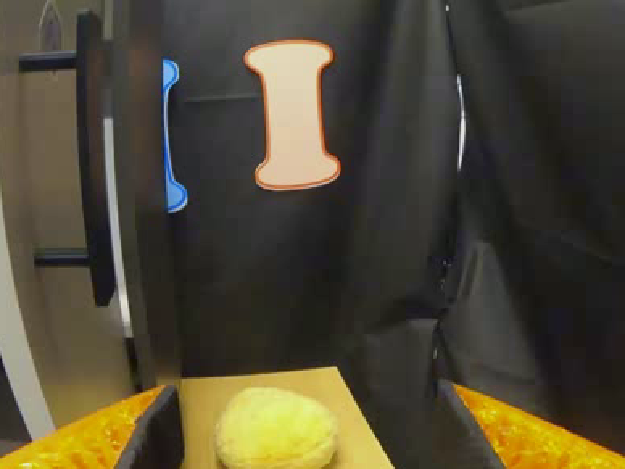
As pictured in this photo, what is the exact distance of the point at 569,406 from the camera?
72.4cm

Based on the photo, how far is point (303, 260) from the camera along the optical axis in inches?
41.51

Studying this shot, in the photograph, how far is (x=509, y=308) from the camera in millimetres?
911

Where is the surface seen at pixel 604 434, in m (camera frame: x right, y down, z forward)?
(0.430, 0.351, 0.633)

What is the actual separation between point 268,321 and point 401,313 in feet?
0.932

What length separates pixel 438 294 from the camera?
1058mm

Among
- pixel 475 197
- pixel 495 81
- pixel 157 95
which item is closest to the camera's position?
pixel 157 95

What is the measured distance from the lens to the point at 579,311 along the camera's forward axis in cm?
69.0

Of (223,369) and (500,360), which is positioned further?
(223,369)

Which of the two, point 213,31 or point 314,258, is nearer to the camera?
point 213,31

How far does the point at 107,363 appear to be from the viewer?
34.9cm

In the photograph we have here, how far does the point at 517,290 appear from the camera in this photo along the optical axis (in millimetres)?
869

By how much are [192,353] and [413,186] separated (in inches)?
23.68

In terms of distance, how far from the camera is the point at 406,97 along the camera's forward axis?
98.9 cm

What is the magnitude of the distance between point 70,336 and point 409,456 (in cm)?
105.5

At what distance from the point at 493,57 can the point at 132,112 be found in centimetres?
63.3

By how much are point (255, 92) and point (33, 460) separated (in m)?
0.924

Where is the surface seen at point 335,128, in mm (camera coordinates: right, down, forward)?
(47, -237, 999)

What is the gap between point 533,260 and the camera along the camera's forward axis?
0.798m

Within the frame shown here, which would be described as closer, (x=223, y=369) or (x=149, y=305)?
(x=149, y=305)

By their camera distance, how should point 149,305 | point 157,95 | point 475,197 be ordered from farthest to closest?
point 475,197 → point 157,95 → point 149,305

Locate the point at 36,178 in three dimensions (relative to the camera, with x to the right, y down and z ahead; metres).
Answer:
(-0.126, -0.026, 0.211)

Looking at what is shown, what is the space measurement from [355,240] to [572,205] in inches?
19.40
